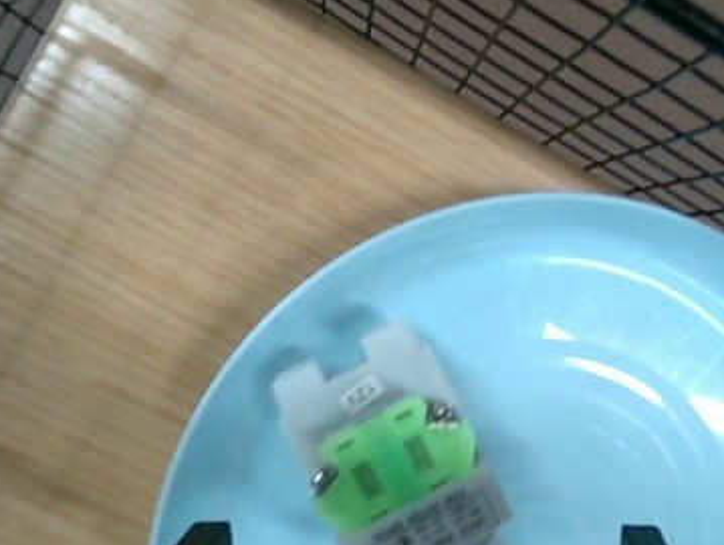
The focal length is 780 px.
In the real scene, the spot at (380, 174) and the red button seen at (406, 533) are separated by 8.4 centimetres, point to point.
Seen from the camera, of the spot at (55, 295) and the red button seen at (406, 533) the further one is the spot at (55, 295).
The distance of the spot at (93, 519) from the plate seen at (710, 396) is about 15.6 centimetres.
